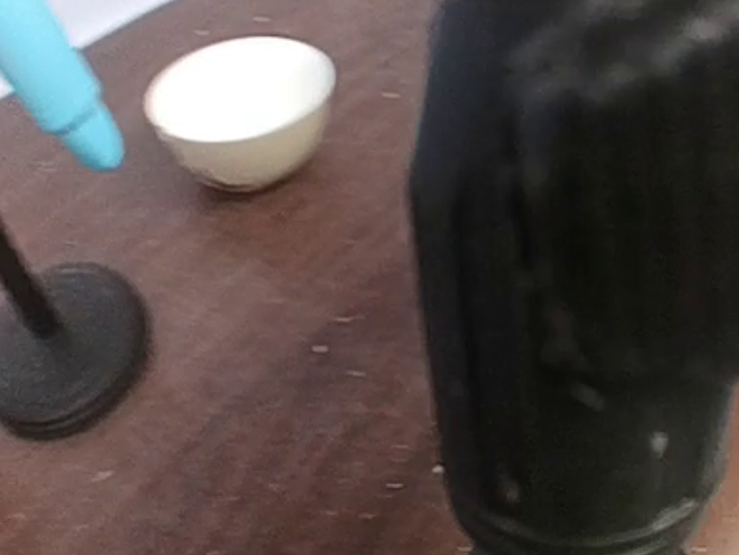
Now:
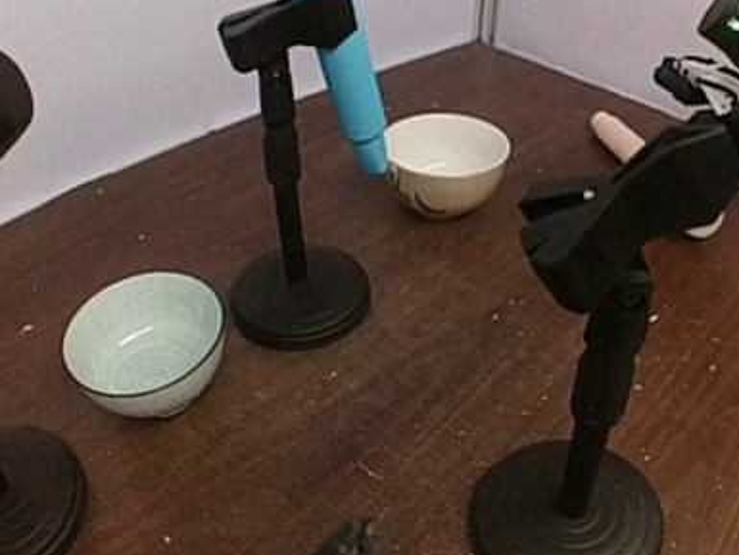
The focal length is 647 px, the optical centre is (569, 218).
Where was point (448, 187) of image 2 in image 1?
[244, 152]
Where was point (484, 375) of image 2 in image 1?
[306, 455]
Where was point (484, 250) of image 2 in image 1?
[308, 235]
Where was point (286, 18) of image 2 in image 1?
out of view
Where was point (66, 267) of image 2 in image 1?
out of view
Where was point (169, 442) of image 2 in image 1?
out of view
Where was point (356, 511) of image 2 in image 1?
out of view
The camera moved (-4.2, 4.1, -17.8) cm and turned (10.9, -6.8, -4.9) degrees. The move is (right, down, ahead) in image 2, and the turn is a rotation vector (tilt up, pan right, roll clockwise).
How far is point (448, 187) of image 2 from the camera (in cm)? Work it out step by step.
Same point in image 1: (244, 152)
Lens distortion: too large to triangulate
Depth by eye ≈ 52.8 cm
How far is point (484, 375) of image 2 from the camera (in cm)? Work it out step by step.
Same point in image 1: (306, 455)
Lens distortion: too large to triangulate
Depth by eye ≈ 43.2 cm
